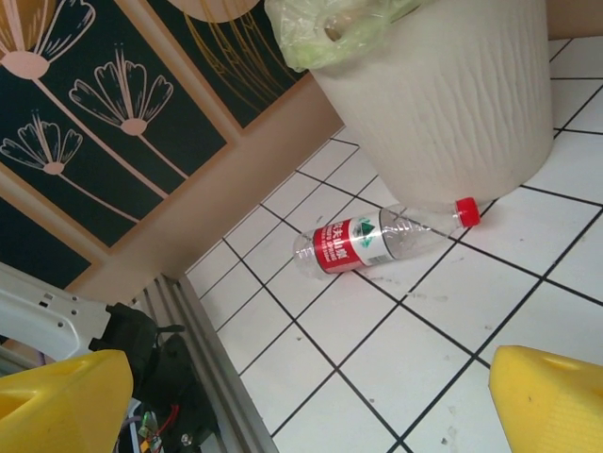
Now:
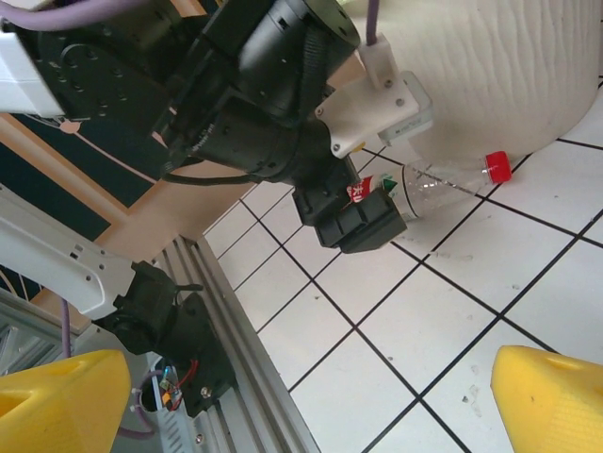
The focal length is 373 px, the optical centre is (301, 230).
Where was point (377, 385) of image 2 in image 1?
[359, 428]
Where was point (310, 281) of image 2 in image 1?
[292, 322]
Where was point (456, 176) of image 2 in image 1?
[429, 219]
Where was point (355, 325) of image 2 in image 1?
[337, 366]
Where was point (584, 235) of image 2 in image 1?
[548, 277]
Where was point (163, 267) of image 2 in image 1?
[143, 308]
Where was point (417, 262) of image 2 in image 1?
[396, 303]
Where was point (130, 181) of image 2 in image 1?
[114, 222]
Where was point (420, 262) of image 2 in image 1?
[398, 303]
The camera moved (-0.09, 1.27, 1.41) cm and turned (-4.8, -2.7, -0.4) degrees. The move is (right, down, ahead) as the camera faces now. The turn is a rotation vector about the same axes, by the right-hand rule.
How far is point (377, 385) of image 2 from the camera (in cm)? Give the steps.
Match in image 1: (359, 428)
Lens distortion: small
With the camera's turn undone = (359, 428) rotated by (4.8, 2.7, 0.4) degrees = (373, 391)
Parallax in y = 391 - 385 = 6 px, too small to triangulate
Estimated depth ≈ 34.4 cm
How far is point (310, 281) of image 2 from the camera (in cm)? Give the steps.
Match in image 1: (292, 322)
Lens distortion: small
With the camera's turn undone = (292, 322) rotated by (4.8, 2.7, 0.4) degrees = (309, 289)
Parallax in y = 289 - 281 = 8 px, too small to triangulate
Estimated depth ≈ 47.8 cm
